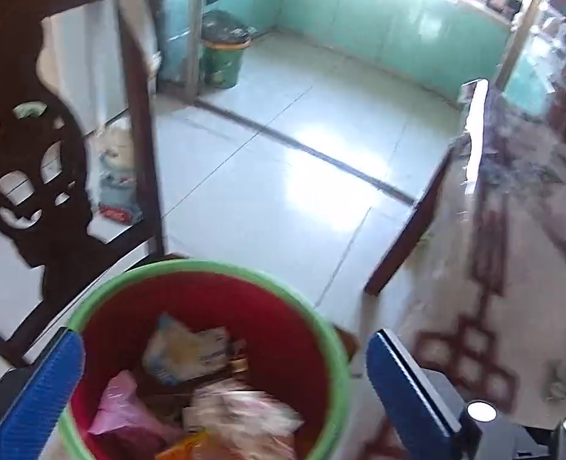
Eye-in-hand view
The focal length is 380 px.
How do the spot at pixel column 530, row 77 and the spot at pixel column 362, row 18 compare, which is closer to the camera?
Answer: The spot at pixel column 530, row 77
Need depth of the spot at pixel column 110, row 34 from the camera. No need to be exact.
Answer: 0.4 metres
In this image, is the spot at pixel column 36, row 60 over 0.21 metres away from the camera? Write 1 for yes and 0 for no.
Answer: 1
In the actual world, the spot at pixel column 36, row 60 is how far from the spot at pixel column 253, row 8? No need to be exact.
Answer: 2.3 metres
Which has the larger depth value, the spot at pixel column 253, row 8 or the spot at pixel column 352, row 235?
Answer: The spot at pixel column 253, row 8
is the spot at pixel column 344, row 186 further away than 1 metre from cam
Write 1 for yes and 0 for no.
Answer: 1
